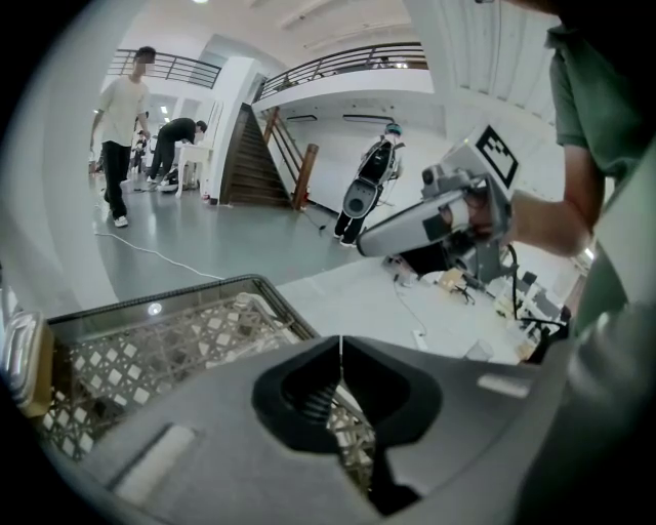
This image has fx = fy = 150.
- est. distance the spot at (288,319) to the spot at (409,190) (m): 3.237
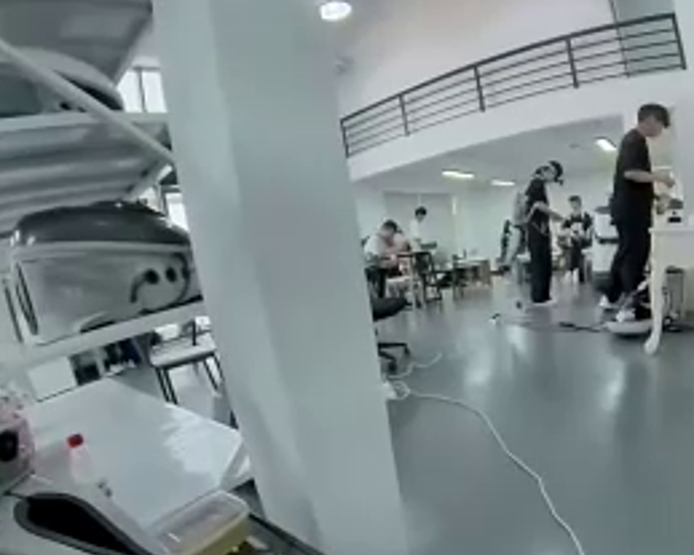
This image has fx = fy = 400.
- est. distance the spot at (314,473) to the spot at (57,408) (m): 1.731
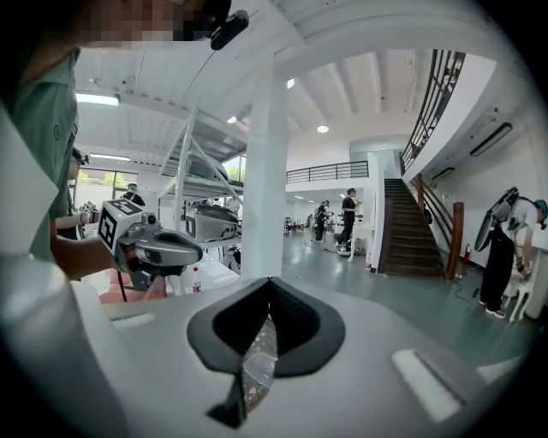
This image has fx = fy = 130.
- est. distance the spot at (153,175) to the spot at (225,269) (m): 4.656
